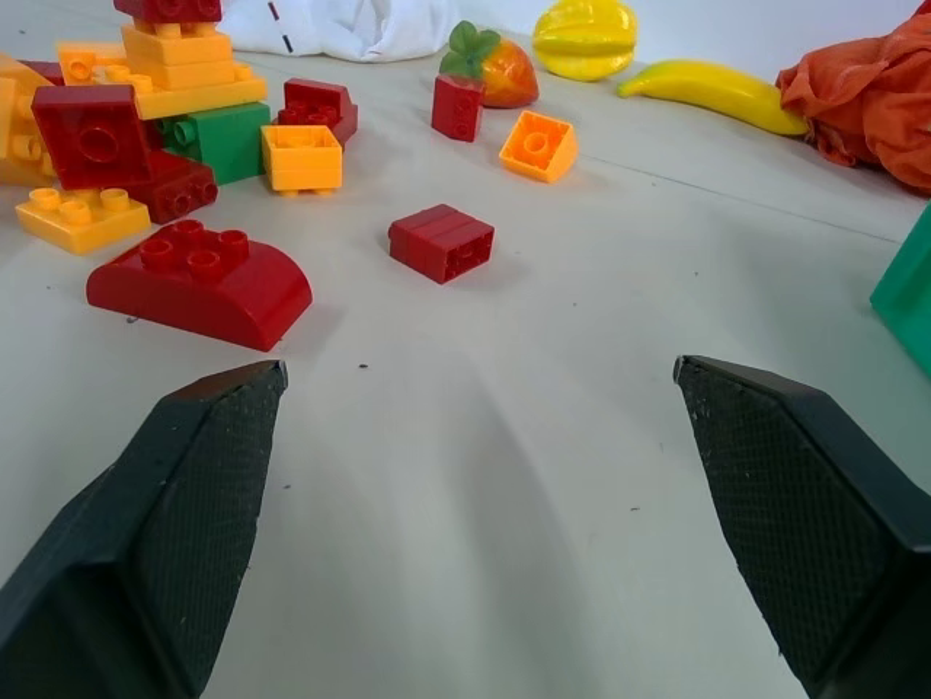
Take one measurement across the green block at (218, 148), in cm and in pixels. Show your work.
Physical size ~ 3.3 cm
Endpoints: (211, 109), (225, 184)
Apparent size = sqrt((225 - 211)**2 + (184 - 109)**2) = 76 px
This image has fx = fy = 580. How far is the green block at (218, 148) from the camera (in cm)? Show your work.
Distance from the camera = focal length * physical size / apparent size = 580 * 3.3 / 76 = 25.2 cm
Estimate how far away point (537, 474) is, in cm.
15.1
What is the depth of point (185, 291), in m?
0.172
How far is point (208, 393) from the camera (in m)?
0.078
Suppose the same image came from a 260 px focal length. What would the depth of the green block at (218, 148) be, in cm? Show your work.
Distance from the camera = focal length * physical size / apparent size = 260 * 3.3 / 76 = 11.3 cm
